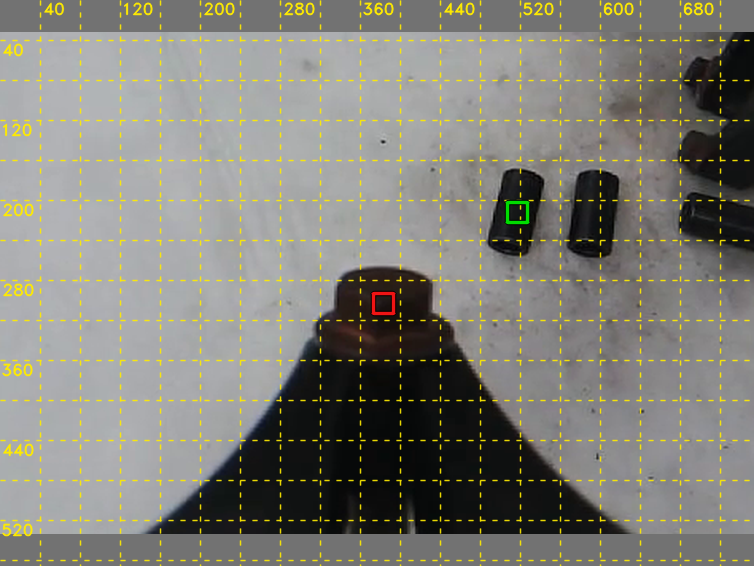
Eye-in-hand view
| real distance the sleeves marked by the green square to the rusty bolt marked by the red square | 0.232 meters |
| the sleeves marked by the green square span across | 0.016 meters |
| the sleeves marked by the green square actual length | 0.036 meters |
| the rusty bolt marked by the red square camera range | 0.105 meters |
